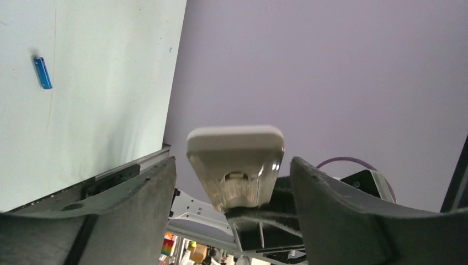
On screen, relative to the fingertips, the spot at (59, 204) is lower.
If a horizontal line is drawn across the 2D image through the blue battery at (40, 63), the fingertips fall below it.
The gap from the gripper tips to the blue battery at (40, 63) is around 13.0 in.
